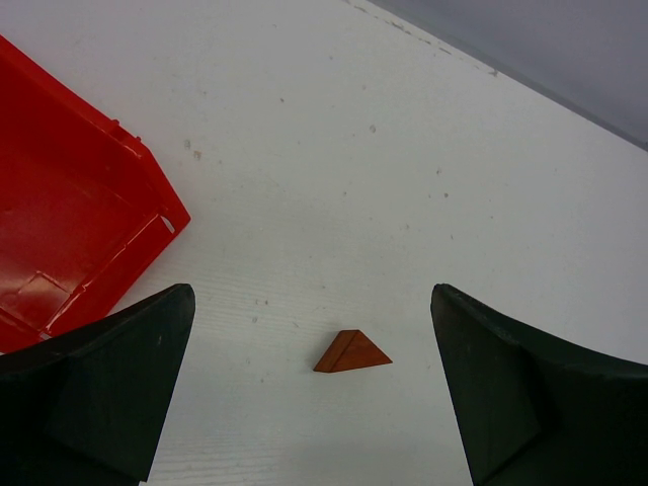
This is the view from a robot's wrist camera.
**Not the pixel distance, the real one: how far is the spot at <396, 45> from the spot at <588, 368>? Tell me briefly.**
Approximately 46.2 centimetres.

**What's the depth of the spot at <215, 411> in this frame? Tell me briefly.**
27.9 centimetres or so.

**Is the spot at <396, 45> located more distant from the camera compared to the spot at <421, 352>? Reply YES or NO.**
YES.

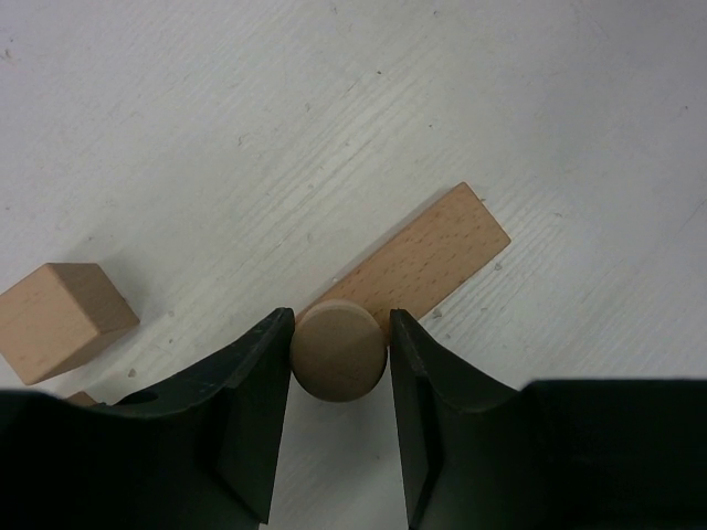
**Not the pixel distance, the real one: how far is the spot at <208, 208> from the spot at <284, 434>? Tell me briefly.**
Approximately 9.7 centimetres.

**What's the depth of the spot at <475, 142> in this frame? Tell me briefly.**
17.9 centimetres or so.

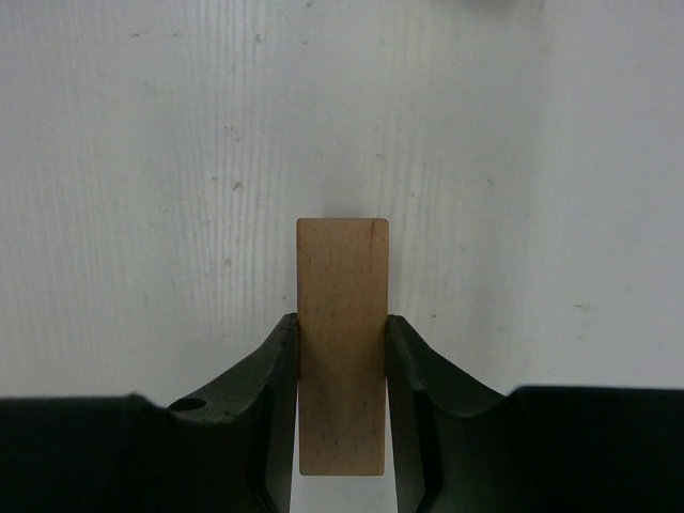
**Not the pixel distance, the real one: how far is the spot at <268, 302> from the spot at <253, 466>? Tell me briefly.**
Approximately 10.7 centimetres.

**What's the depth of the spot at <591, 125> in this frame? Tell me briefly.**
17.1 centimetres or so.

